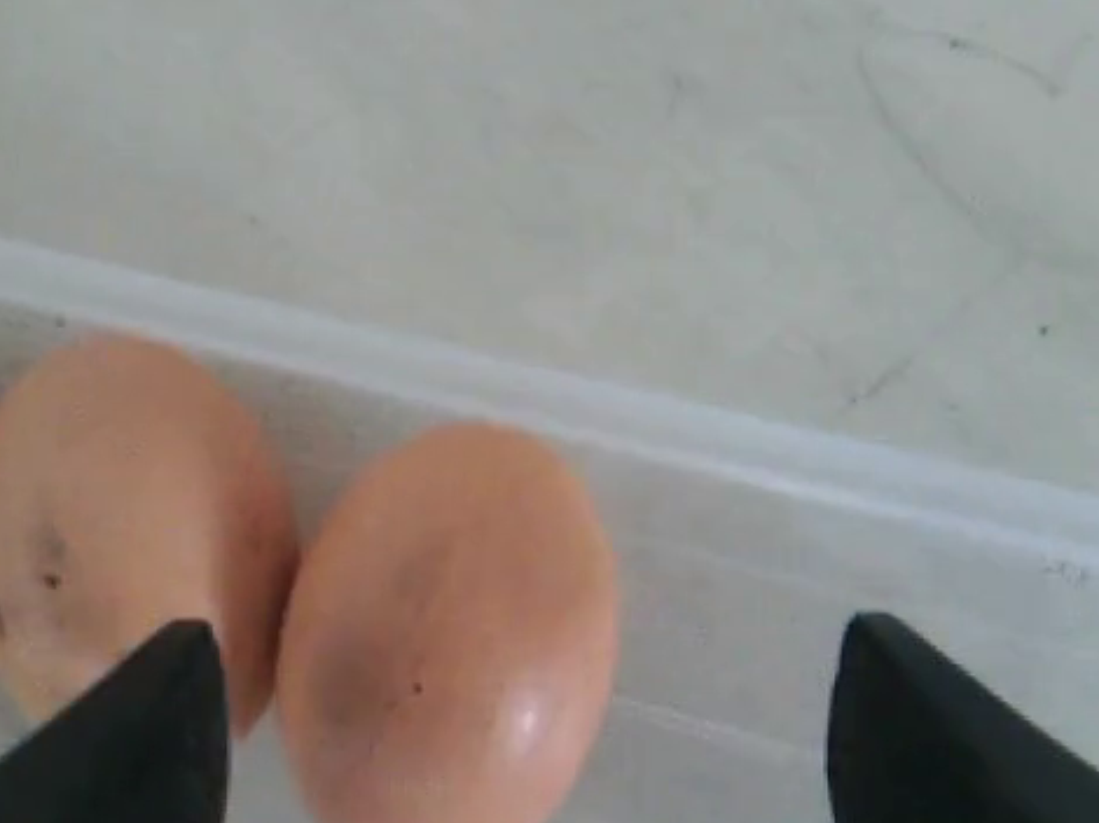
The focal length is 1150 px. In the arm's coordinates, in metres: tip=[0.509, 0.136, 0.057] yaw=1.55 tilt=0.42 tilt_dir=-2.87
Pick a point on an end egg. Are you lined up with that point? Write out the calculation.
End egg: pixel (450, 653)
Going straight down, the gripper lands at: (536, 682)
Gap right in the picture ≈ -0.010 m
Gap up in the picture ≈ 0.003 m
Picture right, in the arm's axes = (cos(yaw), sin(yaw)) = (cos(1.55), sin(1.55)) = (0.021, 1.000)
Picture up, in the arm's axes = (-sin(yaw), cos(yaw)) = (-1.000, 0.021)
Move = gap right · picture right + gap up · picture up = -0.010 · (0.021, 1.000) + 0.003 · (-1.000, 0.021) = (-0.003, -0.010) m
Goal = tip + move = (0.509, 0.136) + (-0.003, -0.010) = (0.506, 0.126) m
Distance to move = √((-0.003)² + (-0.010)²) = 0.010 m
Lined up (within 0.02 m)? 0.010 < 0.02, so yes
